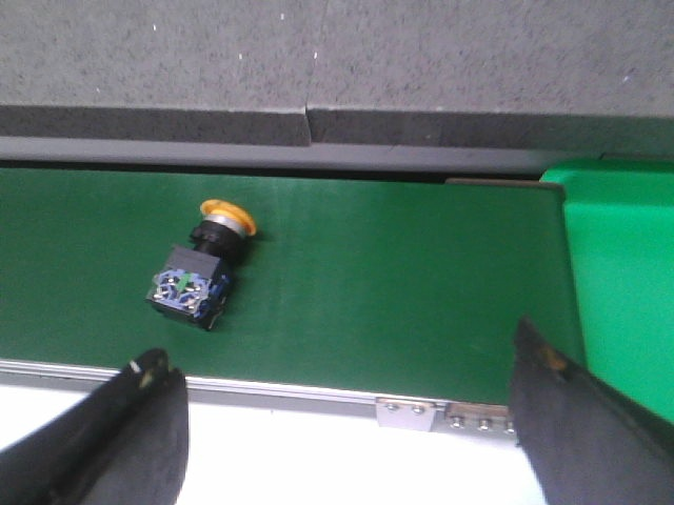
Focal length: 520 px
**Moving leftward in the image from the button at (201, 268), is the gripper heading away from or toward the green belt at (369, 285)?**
Away from.

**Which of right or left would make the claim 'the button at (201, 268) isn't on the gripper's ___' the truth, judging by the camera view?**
Right.

